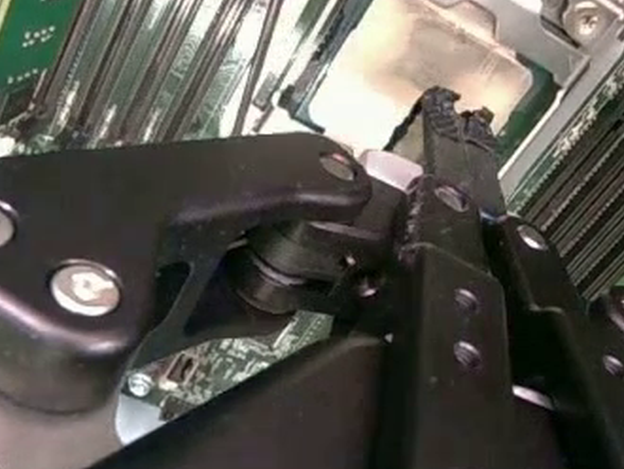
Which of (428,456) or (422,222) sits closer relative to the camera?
(428,456)

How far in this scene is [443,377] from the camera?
77 mm

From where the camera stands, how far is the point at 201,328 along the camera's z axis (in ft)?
0.337

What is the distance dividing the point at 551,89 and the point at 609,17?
0.069 feet

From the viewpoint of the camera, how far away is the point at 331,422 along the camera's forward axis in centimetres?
7.4

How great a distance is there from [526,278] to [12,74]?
0.380 feet

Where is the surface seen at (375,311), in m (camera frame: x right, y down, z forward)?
(0.009, 0.010, 0.100)

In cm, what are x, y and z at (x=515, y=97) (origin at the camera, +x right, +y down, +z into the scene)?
(4.8, -3.3, 17.4)

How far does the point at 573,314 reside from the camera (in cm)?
10.0

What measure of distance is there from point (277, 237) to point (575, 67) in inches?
3.89

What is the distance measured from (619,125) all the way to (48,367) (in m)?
0.156

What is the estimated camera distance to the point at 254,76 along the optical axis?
0.595 feet

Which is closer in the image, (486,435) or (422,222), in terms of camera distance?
(486,435)

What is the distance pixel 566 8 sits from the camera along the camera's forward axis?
0.533 feet

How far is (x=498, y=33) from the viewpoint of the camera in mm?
165

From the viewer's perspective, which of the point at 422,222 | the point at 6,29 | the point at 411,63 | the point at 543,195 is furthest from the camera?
the point at 543,195

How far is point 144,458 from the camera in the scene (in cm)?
6.3

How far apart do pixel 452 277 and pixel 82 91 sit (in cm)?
12.4

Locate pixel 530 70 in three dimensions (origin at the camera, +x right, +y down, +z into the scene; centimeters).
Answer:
(5.1, -3.8, 17.0)

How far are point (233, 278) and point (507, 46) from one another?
0.094m

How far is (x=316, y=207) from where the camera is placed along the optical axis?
0.345 ft

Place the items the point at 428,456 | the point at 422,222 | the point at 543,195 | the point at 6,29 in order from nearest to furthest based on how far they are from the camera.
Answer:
1. the point at 428,456
2. the point at 422,222
3. the point at 6,29
4. the point at 543,195

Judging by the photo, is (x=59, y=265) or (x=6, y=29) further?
(x=6, y=29)
